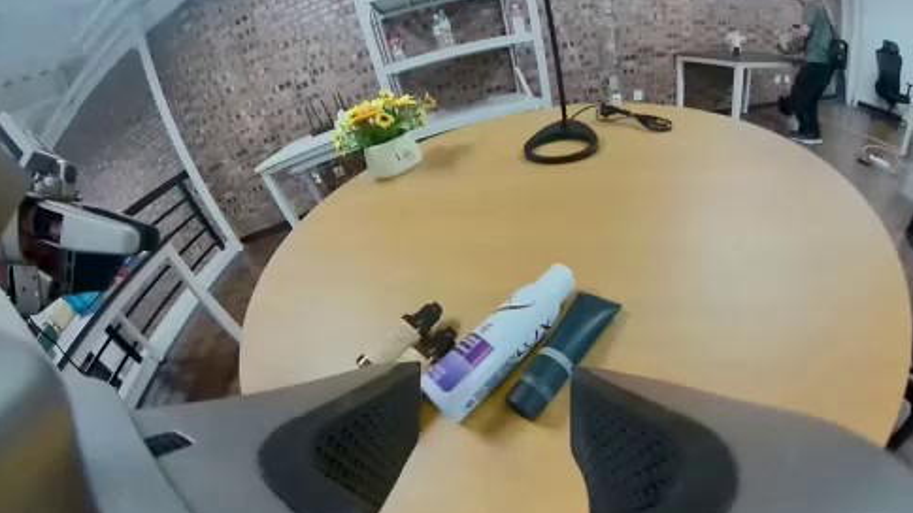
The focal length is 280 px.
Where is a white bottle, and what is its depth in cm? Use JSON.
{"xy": [508, 338], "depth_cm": 18.6}
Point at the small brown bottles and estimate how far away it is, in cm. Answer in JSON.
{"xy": [408, 334], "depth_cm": 21.4}
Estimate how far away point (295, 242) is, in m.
0.458
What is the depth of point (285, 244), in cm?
46.2
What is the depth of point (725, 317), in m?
0.187
